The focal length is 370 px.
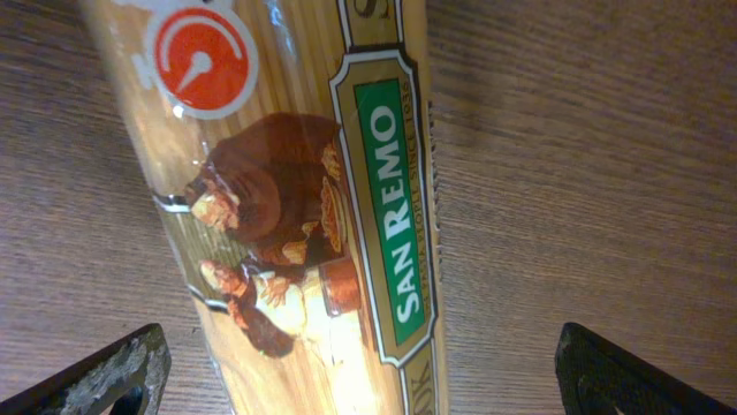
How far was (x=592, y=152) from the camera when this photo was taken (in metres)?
0.14

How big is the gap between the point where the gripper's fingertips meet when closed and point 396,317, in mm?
11

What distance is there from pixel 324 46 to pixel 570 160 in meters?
0.11

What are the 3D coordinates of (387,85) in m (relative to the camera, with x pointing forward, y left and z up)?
(0.084, -0.005, 0.027)

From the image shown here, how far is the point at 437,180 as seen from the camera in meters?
0.13

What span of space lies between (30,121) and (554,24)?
16.1 cm

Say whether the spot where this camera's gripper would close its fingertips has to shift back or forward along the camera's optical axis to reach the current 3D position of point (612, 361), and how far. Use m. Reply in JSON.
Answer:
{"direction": "back", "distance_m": 0.024}

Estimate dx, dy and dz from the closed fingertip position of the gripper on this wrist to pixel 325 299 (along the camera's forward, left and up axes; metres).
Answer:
(-0.008, 0.009, 0.013)

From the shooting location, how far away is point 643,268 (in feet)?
0.54

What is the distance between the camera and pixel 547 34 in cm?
12.3

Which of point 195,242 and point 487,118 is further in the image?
point 487,118

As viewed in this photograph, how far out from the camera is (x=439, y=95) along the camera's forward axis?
4.81 inches

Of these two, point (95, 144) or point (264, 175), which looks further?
point (95, 144)

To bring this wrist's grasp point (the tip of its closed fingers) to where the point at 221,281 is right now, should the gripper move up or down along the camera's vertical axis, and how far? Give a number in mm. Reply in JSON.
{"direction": "up", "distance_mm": 17}

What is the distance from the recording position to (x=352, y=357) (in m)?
0.09

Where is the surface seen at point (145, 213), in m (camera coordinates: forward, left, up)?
(0.117, 0.069, -0.002)

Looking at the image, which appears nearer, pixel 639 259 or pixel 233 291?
pixel 233 291

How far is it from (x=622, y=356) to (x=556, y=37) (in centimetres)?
10.1

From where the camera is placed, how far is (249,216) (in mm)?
79

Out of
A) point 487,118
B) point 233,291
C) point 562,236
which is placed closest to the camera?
point 233,291

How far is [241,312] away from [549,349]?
0.07 metres

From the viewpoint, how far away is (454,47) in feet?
0.39

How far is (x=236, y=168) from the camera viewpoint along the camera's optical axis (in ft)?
0.25

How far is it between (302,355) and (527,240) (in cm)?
10.0

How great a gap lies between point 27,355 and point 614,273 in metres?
0.23

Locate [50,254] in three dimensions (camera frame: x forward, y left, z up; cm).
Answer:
(11.5, 9.8, -1.5)

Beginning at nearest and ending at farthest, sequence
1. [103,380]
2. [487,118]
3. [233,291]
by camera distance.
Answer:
[103,380], [233,291], [487,118]
